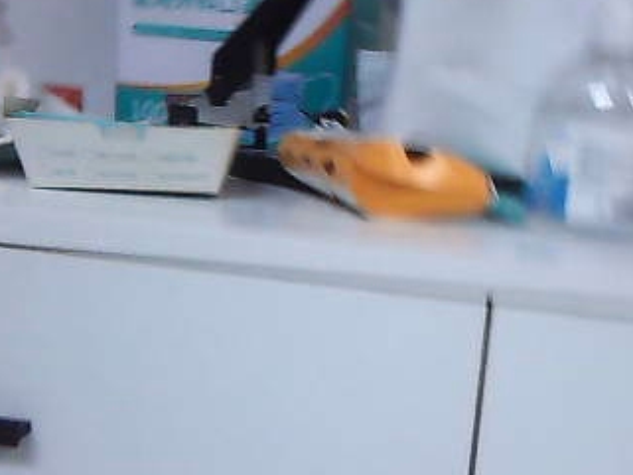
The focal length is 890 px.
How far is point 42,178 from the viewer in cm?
53.2

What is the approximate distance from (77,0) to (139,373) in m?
0.817

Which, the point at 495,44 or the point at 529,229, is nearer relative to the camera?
the point at 529,229

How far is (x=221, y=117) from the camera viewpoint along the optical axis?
0.783 metres

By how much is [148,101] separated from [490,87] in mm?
425

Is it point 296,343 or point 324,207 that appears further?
point 324,207

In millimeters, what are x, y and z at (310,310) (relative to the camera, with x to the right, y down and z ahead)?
(-3, 35, 435)

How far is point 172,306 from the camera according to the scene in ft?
1.469

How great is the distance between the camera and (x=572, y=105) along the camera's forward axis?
1.652ft

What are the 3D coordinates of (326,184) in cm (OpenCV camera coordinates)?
(0.6, -3.3, 55.2)

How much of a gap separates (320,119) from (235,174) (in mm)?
80

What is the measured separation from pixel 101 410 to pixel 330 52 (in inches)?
20.58

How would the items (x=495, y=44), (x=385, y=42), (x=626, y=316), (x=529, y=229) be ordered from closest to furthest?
(x=626, y=316), (x=529, y=229), (x=495, y=44), (x=385, y=42)

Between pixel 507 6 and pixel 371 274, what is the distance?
0.292 m

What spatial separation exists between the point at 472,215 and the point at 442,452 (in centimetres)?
16.4

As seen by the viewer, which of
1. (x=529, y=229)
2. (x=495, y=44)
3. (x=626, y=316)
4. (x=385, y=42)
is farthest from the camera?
(x=385, y=42)

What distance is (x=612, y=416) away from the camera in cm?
41.5

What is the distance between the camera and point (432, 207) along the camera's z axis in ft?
1.705

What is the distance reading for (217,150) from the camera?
0.539m

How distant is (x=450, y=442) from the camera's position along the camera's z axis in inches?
16.96

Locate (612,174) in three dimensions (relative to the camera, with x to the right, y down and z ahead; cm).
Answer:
(16.5, -3.6, 49.1)

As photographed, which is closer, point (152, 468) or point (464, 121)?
point (152, 468)

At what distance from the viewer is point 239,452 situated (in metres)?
0.451
